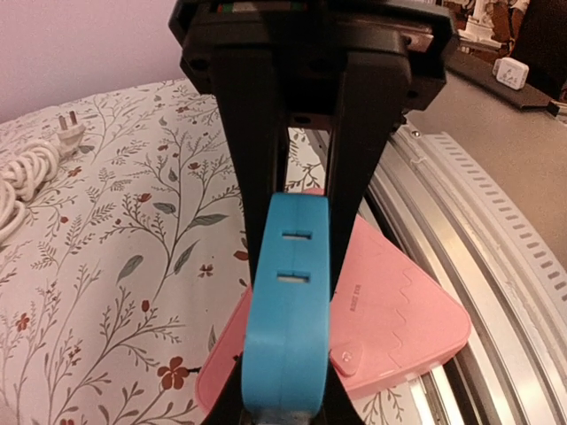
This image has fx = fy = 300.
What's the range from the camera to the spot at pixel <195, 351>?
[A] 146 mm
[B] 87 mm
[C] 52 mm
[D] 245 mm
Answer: [A]
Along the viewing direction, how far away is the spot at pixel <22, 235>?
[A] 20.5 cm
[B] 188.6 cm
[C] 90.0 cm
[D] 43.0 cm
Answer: [A]
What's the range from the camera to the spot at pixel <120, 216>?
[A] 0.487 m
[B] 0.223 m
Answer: [B]
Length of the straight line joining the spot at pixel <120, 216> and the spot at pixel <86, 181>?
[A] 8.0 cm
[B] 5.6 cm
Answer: [A]
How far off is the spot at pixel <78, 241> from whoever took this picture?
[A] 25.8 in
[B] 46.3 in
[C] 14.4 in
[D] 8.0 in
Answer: [D]
